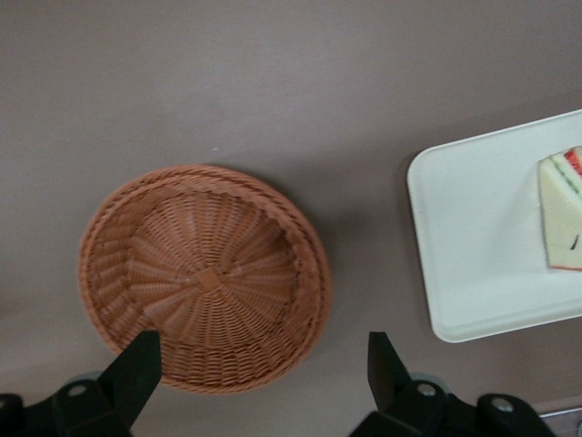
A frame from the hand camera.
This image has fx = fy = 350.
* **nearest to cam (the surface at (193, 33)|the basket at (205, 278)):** The surface at (193, 33).
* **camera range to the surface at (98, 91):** 0.401 metres.
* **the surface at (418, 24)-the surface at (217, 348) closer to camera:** The surface at (418, 24).
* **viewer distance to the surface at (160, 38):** 0.385 metres.
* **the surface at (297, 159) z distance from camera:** 0.419 metres.
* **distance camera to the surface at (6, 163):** 0.424 metres.
